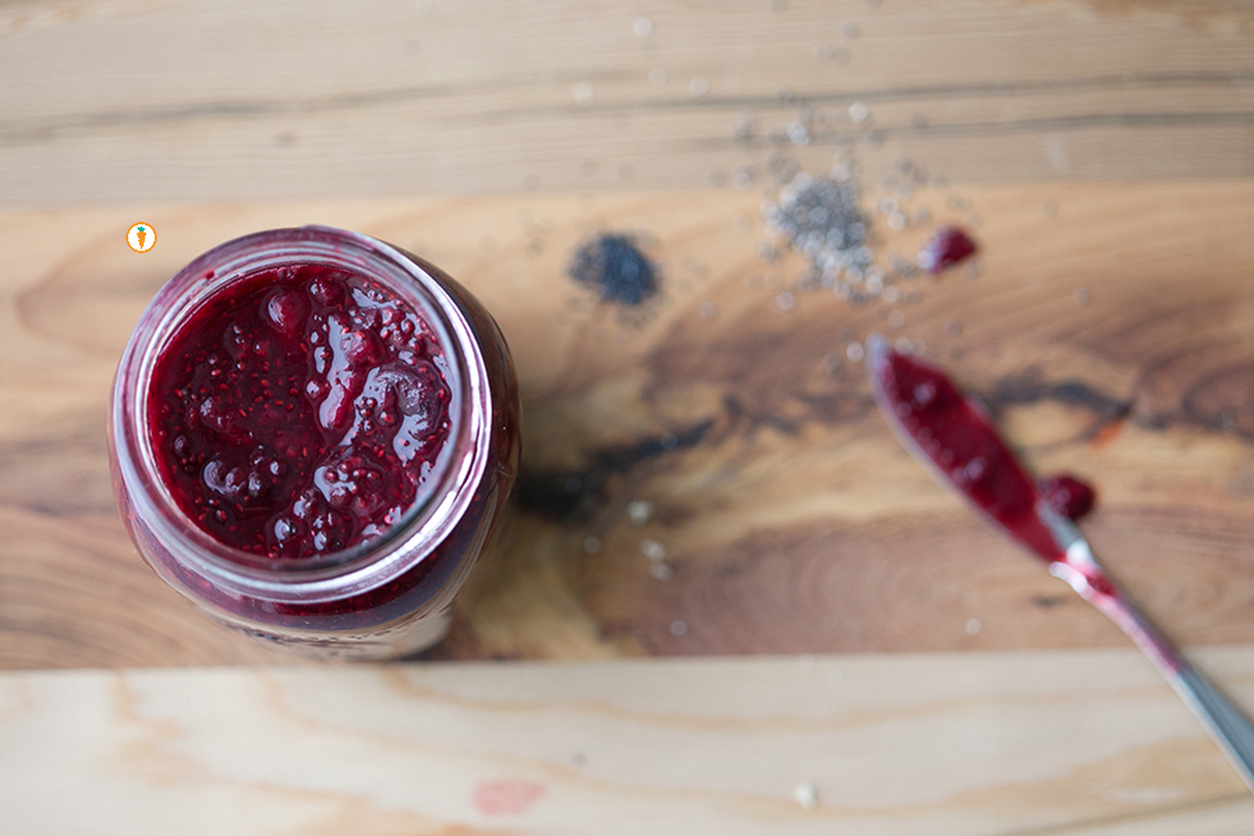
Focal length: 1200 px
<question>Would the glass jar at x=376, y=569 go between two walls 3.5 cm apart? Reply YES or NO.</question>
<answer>NO</answer>
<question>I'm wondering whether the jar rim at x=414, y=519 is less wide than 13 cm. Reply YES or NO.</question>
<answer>YES</answer>
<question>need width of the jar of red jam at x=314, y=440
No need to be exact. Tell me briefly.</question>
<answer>9 cm or so.</answer>
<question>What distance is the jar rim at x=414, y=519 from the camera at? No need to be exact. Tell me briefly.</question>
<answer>Its depth is about 24 cm.</answer>
